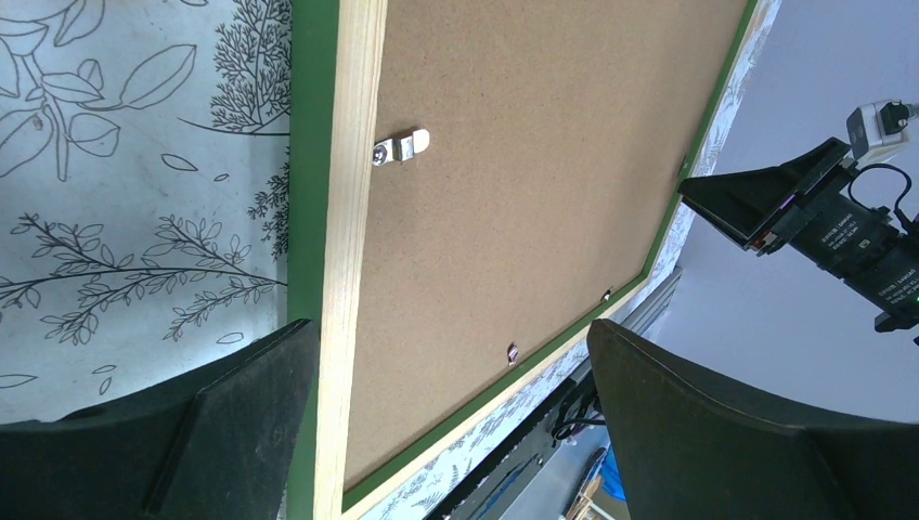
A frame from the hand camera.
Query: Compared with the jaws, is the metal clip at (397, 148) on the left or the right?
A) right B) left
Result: B)
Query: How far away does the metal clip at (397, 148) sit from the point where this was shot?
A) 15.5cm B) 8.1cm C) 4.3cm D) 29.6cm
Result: A)
